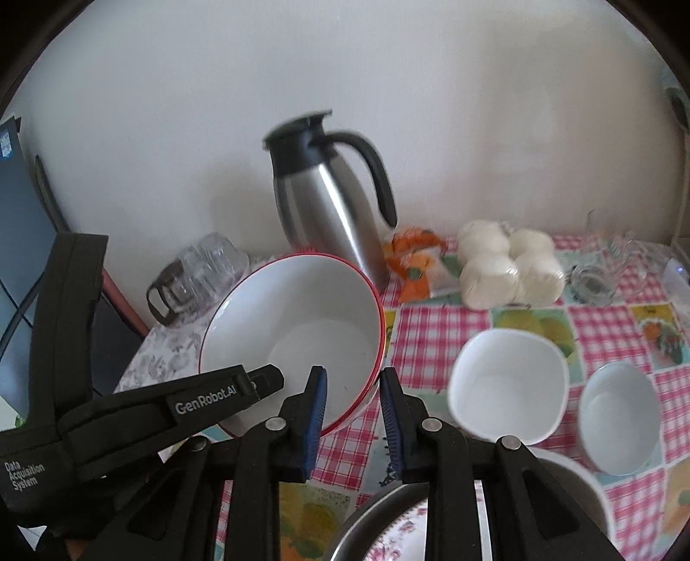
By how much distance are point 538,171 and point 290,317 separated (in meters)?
0.480

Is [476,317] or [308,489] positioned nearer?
[308,489]

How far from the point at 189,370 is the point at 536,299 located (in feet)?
1.858

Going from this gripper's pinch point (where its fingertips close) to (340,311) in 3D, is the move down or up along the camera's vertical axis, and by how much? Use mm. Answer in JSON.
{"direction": "up", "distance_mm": 31}

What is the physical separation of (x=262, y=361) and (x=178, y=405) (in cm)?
12.2

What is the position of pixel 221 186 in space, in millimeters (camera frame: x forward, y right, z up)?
(529, -304, 278)

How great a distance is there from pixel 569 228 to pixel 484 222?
0.253 meters

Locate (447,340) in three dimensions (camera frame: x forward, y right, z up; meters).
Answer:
(0.309, 0.120, -0.045)

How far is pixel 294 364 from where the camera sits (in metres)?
0.180

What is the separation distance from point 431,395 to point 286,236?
0.276 meters

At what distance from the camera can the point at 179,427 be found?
0.060m

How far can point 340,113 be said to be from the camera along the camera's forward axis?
1.225 ft

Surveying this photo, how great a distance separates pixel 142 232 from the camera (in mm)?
715

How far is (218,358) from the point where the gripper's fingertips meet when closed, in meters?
0.085

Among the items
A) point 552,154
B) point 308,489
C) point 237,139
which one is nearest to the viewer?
point 308,489

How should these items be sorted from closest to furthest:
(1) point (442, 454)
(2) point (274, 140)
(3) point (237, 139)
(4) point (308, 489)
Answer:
(1) point (442, 454) → (4) point (308, 489) → (2) point (274, 140) → (3) point (237, 139)

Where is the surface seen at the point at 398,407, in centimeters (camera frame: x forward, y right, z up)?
(8.6, 1.7, -3.6)

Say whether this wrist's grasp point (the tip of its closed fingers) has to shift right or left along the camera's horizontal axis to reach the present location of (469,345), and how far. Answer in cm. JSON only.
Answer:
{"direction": "right", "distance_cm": 11.1}

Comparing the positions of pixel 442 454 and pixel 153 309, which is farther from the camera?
pixel 153 309

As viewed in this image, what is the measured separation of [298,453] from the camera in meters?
0.068

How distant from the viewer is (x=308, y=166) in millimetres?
279

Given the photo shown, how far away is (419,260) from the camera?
366 mm

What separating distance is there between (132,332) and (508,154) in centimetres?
177.4

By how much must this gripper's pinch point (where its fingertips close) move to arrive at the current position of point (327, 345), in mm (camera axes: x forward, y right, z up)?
(50, -16, 8)

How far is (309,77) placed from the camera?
0.331m

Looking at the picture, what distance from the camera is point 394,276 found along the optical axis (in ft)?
1.409
